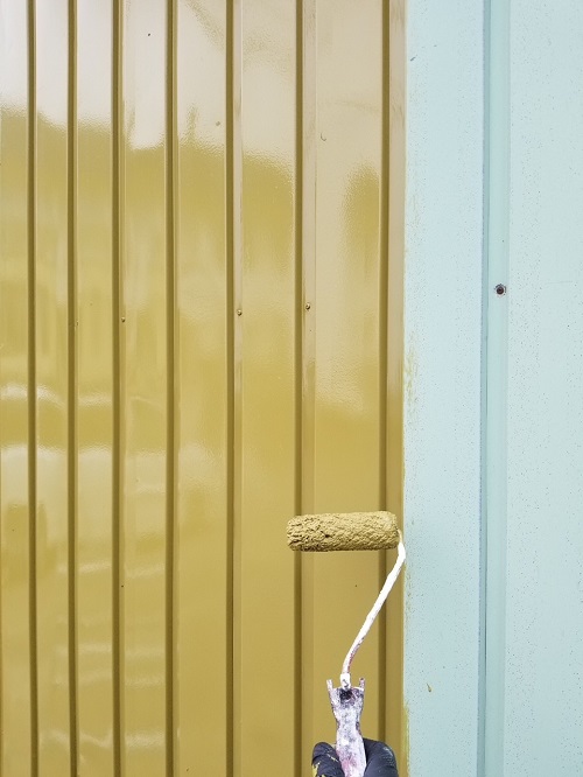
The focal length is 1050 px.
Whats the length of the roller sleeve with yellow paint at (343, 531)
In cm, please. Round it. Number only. 12
